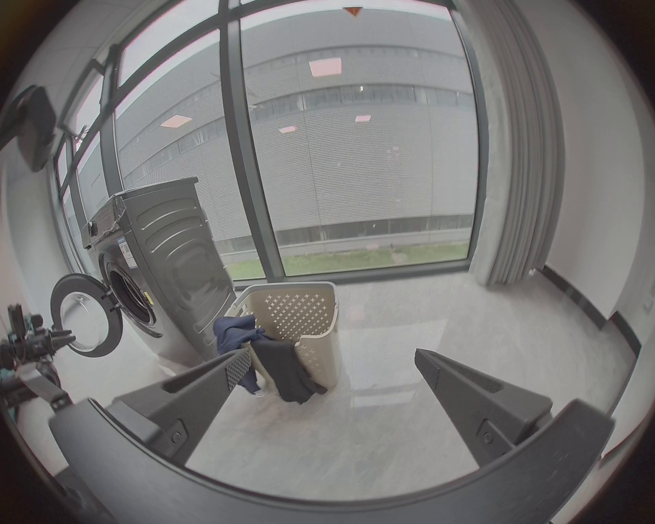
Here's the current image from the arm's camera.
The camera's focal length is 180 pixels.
does the point at (472, 268) sit closer to the lens than the point at (416, 411) does
1: No 2: Yes
Answer:
1: No
Along the viewing direction, how far away is the basket at pixel (301, 328)?
1: 1146 mm 2: 770 mm
Answer:
2: 770 mm
Less than 400 mm from the camera: is that where the point at (398, 315) is?
1: Yes 2: No
Answer:
2: No
